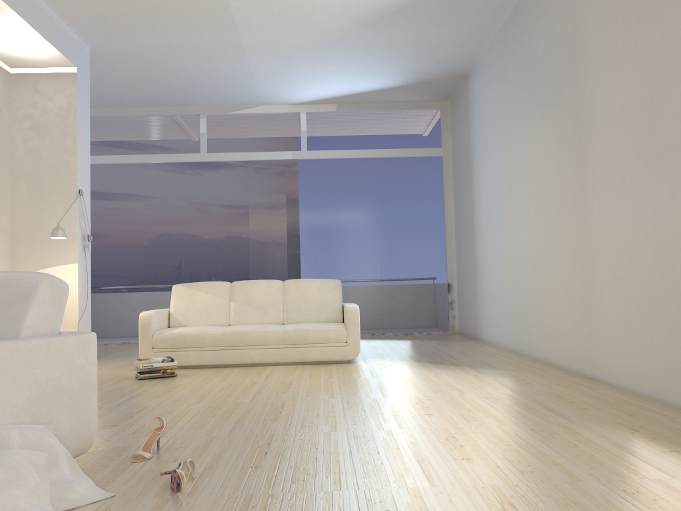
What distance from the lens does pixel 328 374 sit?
5.07m

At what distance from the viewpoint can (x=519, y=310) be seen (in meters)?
6.13

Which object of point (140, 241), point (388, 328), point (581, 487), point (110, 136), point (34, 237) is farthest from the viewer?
point (140, 241)

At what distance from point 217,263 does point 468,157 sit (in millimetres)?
8288

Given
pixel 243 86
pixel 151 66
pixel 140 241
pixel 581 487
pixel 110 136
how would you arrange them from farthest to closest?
pixel 140 241 → pixel 110 136 → pixel 243 86 → pixel 151 66 → pixel 581 487

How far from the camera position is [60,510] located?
201 centimetres

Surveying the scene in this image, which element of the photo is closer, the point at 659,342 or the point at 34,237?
the point at 659,342

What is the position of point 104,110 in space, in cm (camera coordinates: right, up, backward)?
(-361, 221, -901)

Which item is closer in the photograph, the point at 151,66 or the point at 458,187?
the point at 151,66

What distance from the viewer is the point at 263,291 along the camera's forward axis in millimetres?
6421

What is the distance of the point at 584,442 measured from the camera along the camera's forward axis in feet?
8.87

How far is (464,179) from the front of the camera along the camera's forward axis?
832 centimetres

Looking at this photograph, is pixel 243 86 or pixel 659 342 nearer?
pixel 659 342

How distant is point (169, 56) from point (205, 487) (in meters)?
6.06

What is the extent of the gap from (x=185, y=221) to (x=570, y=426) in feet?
40.3

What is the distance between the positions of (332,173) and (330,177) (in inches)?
2.6

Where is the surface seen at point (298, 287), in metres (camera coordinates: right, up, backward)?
(-0.45, -0.35, -6.45)

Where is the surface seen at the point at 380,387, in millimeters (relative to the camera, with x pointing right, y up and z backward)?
(292, -975, -4356)

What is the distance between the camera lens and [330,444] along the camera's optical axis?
2.80m

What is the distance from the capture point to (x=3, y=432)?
2.06 meters

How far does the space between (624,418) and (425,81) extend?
6.04 meters

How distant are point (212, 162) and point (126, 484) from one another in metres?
13.0

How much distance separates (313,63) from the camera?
744cm
